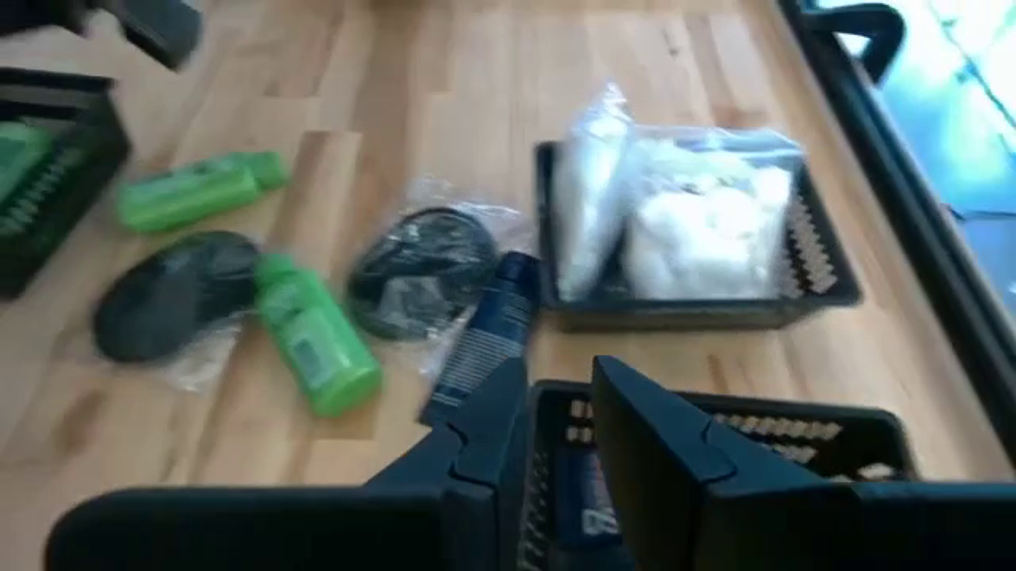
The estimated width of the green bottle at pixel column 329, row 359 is 35 millimetres.
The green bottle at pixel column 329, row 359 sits 256 millimetres from the camera.
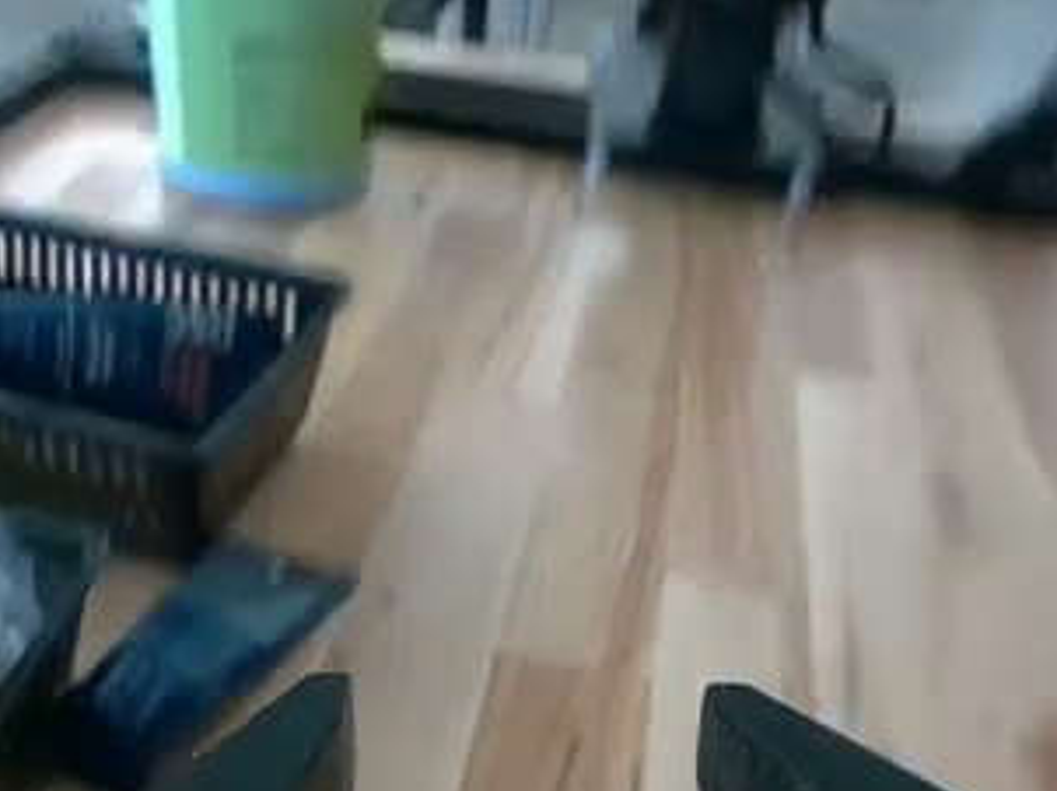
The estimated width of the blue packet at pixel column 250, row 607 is 33 millimetres.
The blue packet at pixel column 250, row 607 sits 307 millimetres from the camera.
